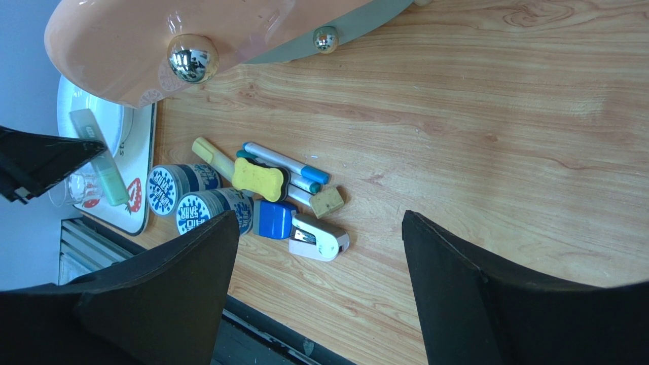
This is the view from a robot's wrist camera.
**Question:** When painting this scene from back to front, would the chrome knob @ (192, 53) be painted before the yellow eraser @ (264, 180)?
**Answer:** no

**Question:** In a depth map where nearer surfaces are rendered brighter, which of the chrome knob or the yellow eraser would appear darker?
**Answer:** the yellow eraser

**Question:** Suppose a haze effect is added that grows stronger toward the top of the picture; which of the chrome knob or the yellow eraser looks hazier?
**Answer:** the chrome knob

